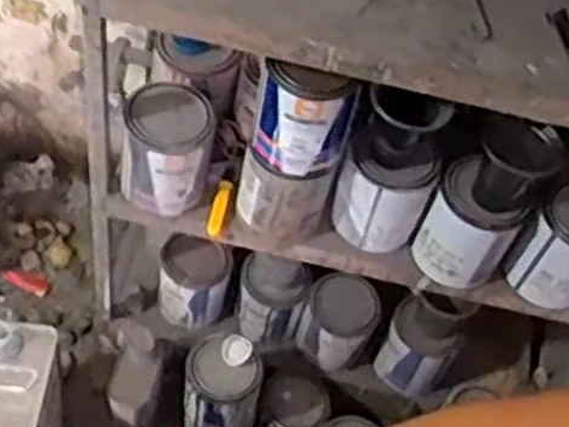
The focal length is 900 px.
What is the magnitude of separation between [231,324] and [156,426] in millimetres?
206

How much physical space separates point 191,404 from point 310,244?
1.163 ft

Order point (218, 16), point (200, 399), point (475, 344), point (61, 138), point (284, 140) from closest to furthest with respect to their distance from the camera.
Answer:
point (218, 16), point (284, 140), point (200, 399), point (475, 344), point (61, 138)

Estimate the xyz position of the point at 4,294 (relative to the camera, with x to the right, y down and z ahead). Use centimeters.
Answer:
(-49.8, 14.3, 157.1)

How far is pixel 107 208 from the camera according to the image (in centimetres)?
117.1

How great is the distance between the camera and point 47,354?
123.6 centimetres

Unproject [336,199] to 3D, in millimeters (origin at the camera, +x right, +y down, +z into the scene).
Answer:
(65, -18, 1151)

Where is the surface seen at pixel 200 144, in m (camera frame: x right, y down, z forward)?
(-0.100, -0.082, 1.074)

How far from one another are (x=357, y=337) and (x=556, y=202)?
1.258ft

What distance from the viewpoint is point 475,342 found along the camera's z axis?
1489 millimetres

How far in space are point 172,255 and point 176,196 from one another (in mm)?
274

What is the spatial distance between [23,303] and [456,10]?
3.208ft

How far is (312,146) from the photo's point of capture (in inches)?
39.54

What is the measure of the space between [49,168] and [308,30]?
39.66 inches

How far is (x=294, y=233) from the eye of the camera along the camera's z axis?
3.733 feet

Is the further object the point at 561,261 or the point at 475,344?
the point at 475,344

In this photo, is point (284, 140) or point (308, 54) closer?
point (308, 54)

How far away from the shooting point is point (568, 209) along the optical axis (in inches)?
42.67

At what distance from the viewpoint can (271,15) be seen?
0.87 metres

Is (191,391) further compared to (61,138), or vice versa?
(61,138)

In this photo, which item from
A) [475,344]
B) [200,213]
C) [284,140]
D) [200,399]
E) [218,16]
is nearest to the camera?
[218,16]

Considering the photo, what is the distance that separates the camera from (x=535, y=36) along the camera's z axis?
923mm

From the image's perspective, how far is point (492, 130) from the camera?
1.04 meters
